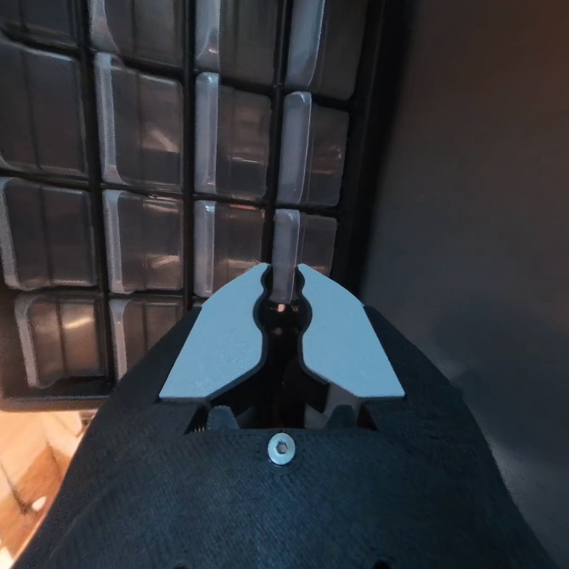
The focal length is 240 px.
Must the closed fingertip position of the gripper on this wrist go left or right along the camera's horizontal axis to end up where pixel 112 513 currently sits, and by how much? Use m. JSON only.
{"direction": "left", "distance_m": 0.029}

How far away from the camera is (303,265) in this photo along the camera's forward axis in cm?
12.2

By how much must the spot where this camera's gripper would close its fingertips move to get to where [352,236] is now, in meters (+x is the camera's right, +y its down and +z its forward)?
(0.042, -0.019, 0.003)

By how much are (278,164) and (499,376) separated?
13.6 centimetres

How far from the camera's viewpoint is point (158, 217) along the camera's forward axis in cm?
13.8

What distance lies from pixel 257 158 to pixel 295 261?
2.48 inches

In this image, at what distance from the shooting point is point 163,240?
142mm

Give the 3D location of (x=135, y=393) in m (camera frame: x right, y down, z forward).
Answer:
(-0.040, 0.029, 0.064)

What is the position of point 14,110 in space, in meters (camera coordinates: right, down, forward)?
(-0.127, -0.082, 0.112)

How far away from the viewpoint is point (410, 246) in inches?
4.42

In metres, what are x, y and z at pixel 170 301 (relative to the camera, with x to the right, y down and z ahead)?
(-0.071, 0.011, 0.148)

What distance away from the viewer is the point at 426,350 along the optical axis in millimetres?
98

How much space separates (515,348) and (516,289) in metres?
0.016

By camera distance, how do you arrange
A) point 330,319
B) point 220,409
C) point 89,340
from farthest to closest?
point 89,340, point 330,319, point 220,409

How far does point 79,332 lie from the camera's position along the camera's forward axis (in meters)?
0.144

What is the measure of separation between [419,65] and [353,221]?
0.076 m

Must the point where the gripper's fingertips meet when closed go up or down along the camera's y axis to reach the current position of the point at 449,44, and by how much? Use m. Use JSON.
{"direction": "up", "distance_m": 0.087}

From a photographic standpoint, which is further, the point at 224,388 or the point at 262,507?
the point at 224,388

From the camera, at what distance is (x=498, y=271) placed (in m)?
0.072

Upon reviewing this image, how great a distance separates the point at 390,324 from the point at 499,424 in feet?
0.129

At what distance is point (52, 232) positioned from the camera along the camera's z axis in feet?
0.430

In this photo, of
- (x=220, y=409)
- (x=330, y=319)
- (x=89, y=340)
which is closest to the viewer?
(x=220, y=409)

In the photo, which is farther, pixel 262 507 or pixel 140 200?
pixel 140 200

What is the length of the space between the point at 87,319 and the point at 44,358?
1.26 inches

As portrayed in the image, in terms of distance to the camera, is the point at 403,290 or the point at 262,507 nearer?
the point at 262,507

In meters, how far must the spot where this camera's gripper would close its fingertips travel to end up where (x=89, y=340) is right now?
0.127

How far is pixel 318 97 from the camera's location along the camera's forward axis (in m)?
0.132
